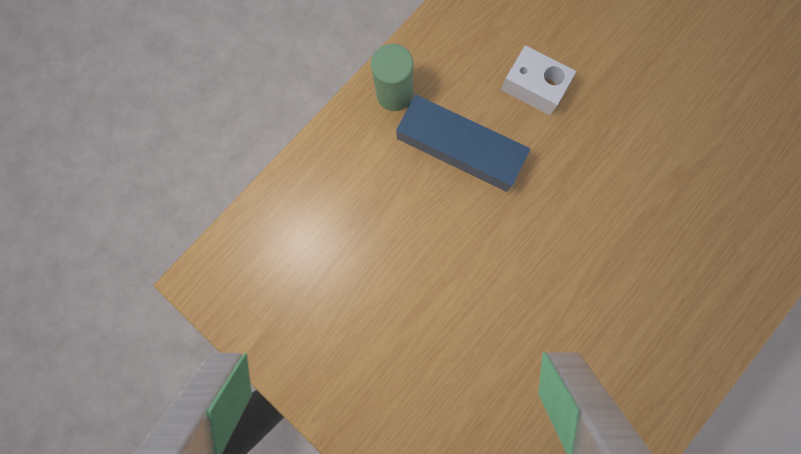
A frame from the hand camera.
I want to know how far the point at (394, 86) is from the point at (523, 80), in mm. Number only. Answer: 153
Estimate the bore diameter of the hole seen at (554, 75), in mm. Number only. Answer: 24
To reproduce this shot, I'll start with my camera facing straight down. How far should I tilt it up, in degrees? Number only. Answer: 9
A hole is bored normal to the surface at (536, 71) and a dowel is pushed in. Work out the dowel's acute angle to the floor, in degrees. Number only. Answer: 90
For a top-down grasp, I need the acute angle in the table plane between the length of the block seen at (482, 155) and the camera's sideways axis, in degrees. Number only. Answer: 27
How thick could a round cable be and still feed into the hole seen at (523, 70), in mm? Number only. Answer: 9
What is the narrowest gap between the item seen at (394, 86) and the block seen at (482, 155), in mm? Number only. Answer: 6
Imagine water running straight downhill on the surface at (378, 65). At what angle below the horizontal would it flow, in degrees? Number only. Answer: 1
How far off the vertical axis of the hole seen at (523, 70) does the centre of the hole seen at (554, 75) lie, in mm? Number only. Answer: 35
